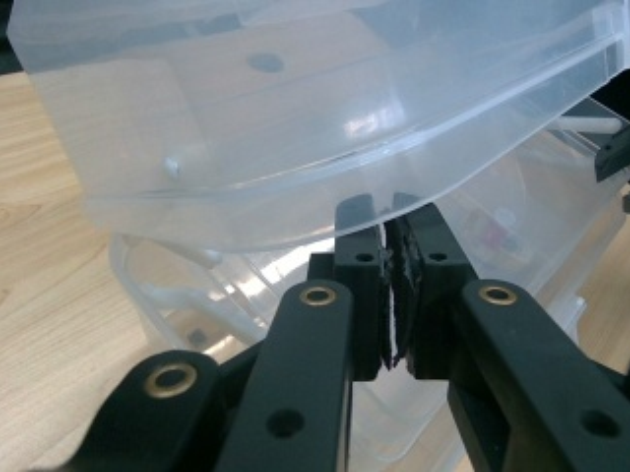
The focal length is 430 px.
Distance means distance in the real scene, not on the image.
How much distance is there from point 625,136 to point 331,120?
251mm

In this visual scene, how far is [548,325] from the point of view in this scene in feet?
0.211

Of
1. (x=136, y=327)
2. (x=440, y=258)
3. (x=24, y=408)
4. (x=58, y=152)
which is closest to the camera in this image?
(x=440, y=258)

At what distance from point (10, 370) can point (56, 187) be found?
0.504 ft

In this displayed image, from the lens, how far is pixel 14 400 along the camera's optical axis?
0.256m

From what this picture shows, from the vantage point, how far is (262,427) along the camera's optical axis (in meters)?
0.050

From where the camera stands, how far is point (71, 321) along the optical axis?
290 mm

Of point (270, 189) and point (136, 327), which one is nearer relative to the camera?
point (270, 189)

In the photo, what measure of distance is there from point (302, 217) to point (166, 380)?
1.64 inches

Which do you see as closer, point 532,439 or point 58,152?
point 532,439

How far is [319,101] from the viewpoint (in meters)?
0.088

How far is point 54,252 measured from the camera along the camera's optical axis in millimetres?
322

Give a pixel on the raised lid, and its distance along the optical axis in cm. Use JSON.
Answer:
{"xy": [327, 126], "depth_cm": 8.8}

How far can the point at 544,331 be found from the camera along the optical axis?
63 mm

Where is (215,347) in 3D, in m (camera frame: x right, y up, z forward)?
(-0.066, -0.074, 0.292)

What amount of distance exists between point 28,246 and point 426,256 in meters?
0.330

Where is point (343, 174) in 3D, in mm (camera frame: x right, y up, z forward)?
(6, 13, 89)

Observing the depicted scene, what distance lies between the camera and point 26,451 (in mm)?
241
